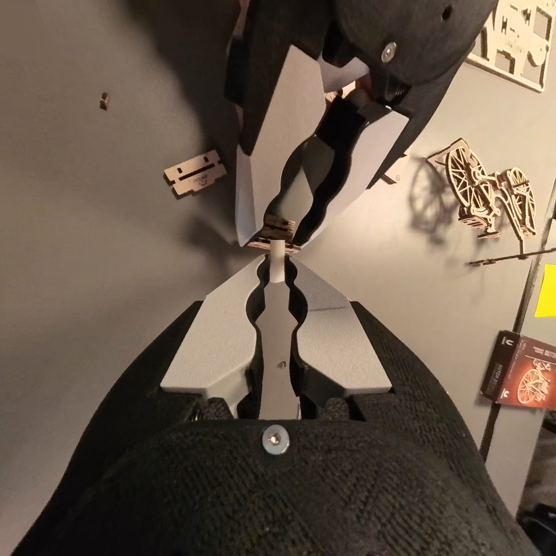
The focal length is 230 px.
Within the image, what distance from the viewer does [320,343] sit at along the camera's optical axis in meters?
0.08

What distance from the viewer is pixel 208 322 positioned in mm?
86

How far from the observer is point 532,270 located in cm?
32.4

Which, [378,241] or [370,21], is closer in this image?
[370,21]

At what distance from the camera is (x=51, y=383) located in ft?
0.45

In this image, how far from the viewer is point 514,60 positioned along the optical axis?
246 millimetres

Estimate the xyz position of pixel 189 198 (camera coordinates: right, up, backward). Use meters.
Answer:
(-0.057, 0.052, -0.152)

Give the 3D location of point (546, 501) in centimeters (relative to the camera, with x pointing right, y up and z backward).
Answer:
(266.6, -221.8, -231.3)

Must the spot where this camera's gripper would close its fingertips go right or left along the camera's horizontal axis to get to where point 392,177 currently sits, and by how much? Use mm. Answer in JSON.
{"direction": "right", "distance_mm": 101}

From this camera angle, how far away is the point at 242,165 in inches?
4.37

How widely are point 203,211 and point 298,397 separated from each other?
0.17 metres

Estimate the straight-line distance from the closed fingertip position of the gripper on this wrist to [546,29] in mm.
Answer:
422

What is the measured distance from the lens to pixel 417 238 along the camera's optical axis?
233 millimetres

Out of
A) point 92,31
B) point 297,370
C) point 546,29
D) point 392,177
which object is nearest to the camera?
point 297,370

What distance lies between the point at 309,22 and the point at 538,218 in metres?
0.41

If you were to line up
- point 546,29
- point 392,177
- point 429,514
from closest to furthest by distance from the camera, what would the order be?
point 429,514
point 392,177
point 546,29

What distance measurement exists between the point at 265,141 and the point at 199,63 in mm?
93

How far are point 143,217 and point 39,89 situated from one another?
0.07m

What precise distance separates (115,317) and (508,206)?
375mm

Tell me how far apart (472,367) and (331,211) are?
1.003ft

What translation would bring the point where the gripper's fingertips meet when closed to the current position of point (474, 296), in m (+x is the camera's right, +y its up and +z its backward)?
(0.237, -0.036, -0.127)

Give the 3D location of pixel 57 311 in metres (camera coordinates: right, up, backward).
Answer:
(-0.126, -0.019, -0.133)

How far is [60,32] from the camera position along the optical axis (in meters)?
0.12

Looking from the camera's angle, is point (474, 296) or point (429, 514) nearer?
point (429, 514)

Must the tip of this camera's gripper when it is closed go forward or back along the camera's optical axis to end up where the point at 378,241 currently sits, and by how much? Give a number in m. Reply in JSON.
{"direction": "forward", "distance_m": 0.061}

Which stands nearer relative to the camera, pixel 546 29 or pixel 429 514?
pixel 429 514

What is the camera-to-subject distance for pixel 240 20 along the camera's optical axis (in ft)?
0.38
